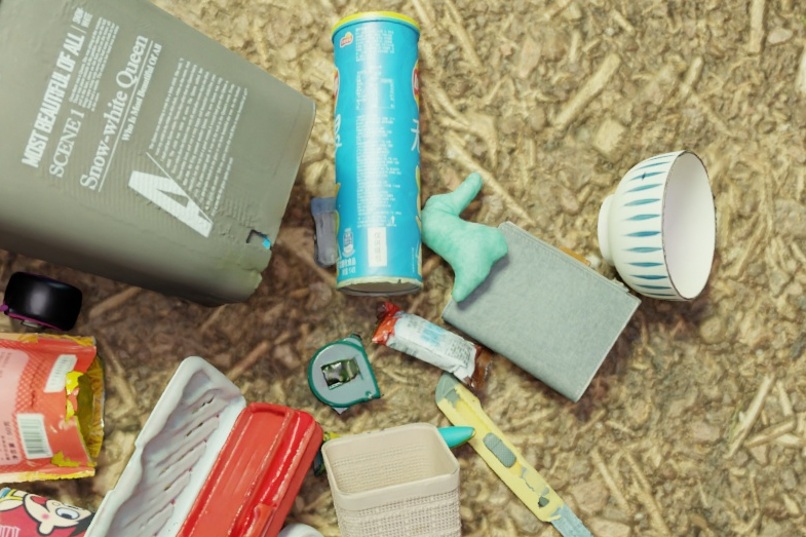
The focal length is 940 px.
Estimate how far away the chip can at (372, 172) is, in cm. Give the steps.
Edge pixels: (375, 12), (379, 296)
Physical size across the line of sight ≈ 22.4 cm
Size in the image = √((379 - 375)² + (296 - 12)²) = 284 px
Distance from the camera = focal length · physical size / size in the image = 940 · 22.4 / 284 = 74.1 cm
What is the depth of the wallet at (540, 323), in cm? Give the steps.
Edge pixels: (451, 299), (589, 386)
Physical size across the line of sight ≈ 13.2 cm
Size in the image = √((589 - 451)² + (386 - 299)²) = 163 px
Distance from the camera = focal length · physical size / size in the image = 940 · 13.2 / 163 = 76.1 cm
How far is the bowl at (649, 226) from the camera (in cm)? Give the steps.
Edge pixels: (665, 153), (665, 300)
Physical size across the line of sight ≈ 11.8 cm
Size in the image = 300 - 153 = 147 px
Distance from the camera = focal length · physical size / size in the image = 940 · 11.8 / 147 = 75.5 cm
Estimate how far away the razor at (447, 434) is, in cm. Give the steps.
Edge pixels: (312, 462), (473, 428)
Physical size across the line of sight ≈ 13.1 cm
Size in the image = √((473 - 312)² + (462 - 428)²) = 165 px
Distance from the camera = focal length · physical size / size in the image = 940 · 13.1 / 165 = 74.6 cm
